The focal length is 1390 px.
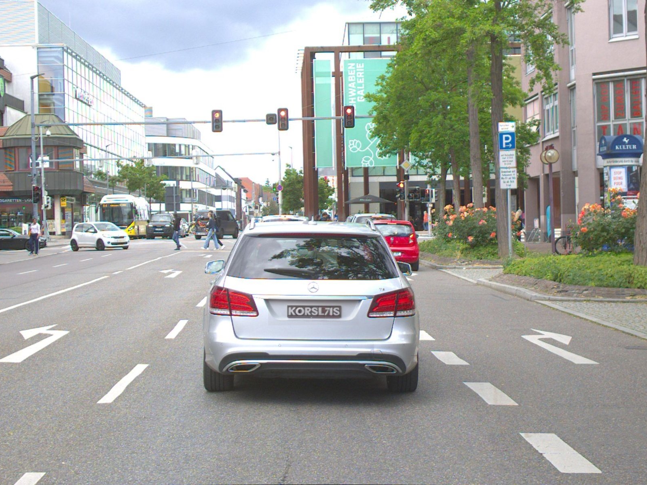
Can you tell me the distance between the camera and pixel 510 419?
10488 mm

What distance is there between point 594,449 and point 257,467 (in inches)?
91.6

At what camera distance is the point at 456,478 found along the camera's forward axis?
812 centimetres

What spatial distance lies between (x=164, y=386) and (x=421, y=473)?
4509 millimetres

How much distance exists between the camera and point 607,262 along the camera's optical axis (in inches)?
1050

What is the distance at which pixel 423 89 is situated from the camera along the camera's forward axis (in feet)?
172

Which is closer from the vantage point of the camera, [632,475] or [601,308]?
[632,475]

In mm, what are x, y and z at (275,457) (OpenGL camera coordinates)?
(-302, -1362, -8820)

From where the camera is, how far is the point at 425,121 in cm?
5377

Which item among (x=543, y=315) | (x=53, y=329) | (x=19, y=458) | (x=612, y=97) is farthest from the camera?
(x=612, y=97)

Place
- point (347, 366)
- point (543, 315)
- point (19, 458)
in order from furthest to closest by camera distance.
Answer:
point (543, 315) > point (347, 366) > point (19, 458)

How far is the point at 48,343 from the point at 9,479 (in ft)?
27.5

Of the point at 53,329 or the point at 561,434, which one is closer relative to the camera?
the point at 561,434

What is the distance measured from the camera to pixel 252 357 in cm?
1072

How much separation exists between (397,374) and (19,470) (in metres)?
3.40

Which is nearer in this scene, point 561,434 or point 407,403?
point 561,434

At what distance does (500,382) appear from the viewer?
42.8 ft

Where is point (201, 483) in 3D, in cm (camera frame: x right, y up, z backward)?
(-70, -137, -791)

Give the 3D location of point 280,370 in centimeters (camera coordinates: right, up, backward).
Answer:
(-34, -99, -1074)

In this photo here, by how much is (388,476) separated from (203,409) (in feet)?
9.92

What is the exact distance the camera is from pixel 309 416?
1083cm

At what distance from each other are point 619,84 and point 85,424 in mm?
50858

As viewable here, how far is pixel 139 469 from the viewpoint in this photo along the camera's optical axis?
8447 millimetres
